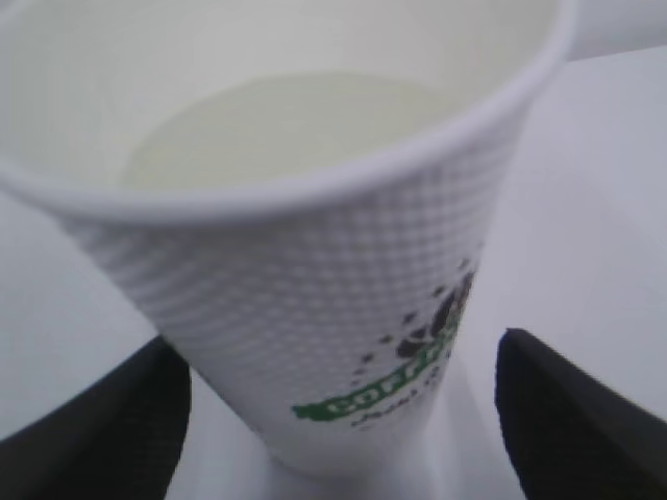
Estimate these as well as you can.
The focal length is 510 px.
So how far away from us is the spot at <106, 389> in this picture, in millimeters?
85 mm

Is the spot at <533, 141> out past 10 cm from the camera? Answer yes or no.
yes

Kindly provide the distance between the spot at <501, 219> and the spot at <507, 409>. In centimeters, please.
11.6 cm

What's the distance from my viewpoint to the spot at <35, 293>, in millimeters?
205 mm

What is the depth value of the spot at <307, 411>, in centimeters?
9.5 cm

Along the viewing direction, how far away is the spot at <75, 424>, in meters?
0.075 m

